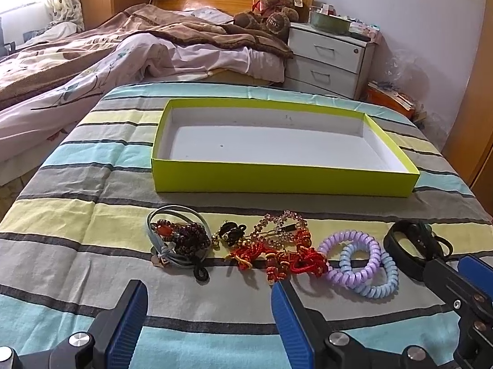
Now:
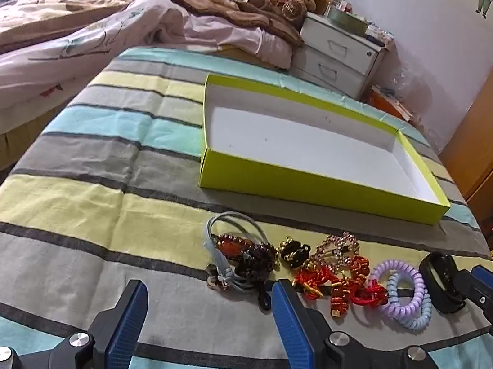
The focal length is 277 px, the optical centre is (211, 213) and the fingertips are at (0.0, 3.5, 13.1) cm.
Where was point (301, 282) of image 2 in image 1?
[234, 256]
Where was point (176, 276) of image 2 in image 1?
[128, 258]
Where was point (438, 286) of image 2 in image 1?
[406, 253]
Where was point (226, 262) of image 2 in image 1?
[162, 243]
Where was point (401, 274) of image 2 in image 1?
[357, 245]
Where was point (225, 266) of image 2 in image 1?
[160, 245]
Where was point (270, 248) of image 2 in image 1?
[196, 227]
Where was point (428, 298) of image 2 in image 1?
[392, 266]
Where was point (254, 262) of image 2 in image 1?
[183, 240]
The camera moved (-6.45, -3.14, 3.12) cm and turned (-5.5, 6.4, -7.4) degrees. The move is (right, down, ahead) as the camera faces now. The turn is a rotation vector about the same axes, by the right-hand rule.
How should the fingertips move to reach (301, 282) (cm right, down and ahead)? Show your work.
Same point in image 1: (234, 256)
Lens distortion: small
Corrected for the turn = (234, 256) rotated by (5.5, -6.4, 7.4) degrees = (199, 230)
Disparity in x = 199 - 301 = -102 px
Pixels from centre = 199 - 211 = -12 px
Depth = (focal length * move right - pixels from centre * move ahead) / disparity = (277 * (-6.45) - (-12) * 3.12) / (-102) = (-1786.65 - (-37.44)) / (-102) = -1749.21 / (-102) = 17.1 cm
Right of the camera ≈ 5.9 cm
Down from the camera ≈ 4.5 cm
From the fingertips = (right, down, depth) - fingertips = (5.9, 4.5, 17.1) - (0.0, 3.5, 13.1) = (5.9, 1.0, 4.0) cm
Would closing now pinch that exact spot? no
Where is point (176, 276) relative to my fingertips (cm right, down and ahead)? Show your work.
Same point in image 1: (128, 258)
Lens distortion: small
Corrected for the turn = (128, 258) rotated by (5.5, -6.4, 7.4) degrees = (90, 219)
Disparity in x = 90 - 176 = -86 px
Pixels from centre = 90 - 211 = -121 px
Depth = (focal length * move right - pixels from centre * move ahead) / disparity = (277 * (-6.45) - (-121) * 3.12) / (-86) = (-1786.65 - (-377.52)) / (-86) = -1409.13 / (-86) = 16.4 cm
Right of the camera = (x - centre x) * depth / focal length = (176 - 211) * 16.4 / 277 = -2.1 cm
Down from the camera = (y - centre y) * depth / focal length = (276 - 213) * 16.4 / 277 = 3.7 cm
From the fingertips = (right, down, depth) - fingertips = (-2.1, 3.7, 16.4) - (0.0, 3.5, 13.1) = (-2.1, 0.2, 3.3) cm
Would closing now pinch that exact spot? no
